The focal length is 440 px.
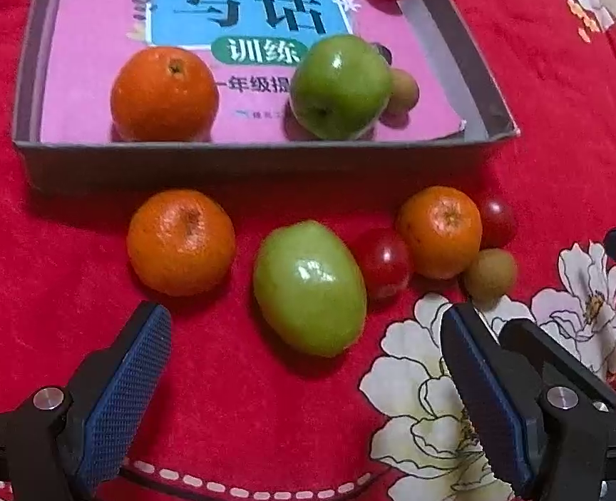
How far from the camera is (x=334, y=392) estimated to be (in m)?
0.170

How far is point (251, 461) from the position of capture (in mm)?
151

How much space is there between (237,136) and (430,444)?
6.28 inches

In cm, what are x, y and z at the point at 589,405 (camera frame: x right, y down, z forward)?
(5.8, 3.4, 7.4)

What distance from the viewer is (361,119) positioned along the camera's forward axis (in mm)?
175

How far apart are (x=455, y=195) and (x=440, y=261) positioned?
0.103ft

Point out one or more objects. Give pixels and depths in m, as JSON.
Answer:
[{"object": "orange", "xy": [165, 94], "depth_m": 0.135}, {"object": "green apple", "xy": [340, 86], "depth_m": 0.167}, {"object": "shallow grey box", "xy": [247, 160], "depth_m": 0.157}, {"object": "small brownish fruit", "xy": [402, 90], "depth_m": 0.201}]

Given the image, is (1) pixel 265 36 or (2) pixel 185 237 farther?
(1) pixel 265 36

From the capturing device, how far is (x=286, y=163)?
0.166 m

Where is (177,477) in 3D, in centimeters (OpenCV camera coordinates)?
(-4.6, 8.3, 13.9)

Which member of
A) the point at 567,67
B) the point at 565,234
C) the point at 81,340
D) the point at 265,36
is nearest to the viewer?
the point at 81,340

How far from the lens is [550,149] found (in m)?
0.256

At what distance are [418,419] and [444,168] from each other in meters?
0.120

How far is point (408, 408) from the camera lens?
0.179 meters

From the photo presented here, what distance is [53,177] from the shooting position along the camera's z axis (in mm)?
137

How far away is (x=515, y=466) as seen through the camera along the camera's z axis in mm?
70

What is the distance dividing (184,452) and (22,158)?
0.379ft

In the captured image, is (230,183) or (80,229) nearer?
(80,229)
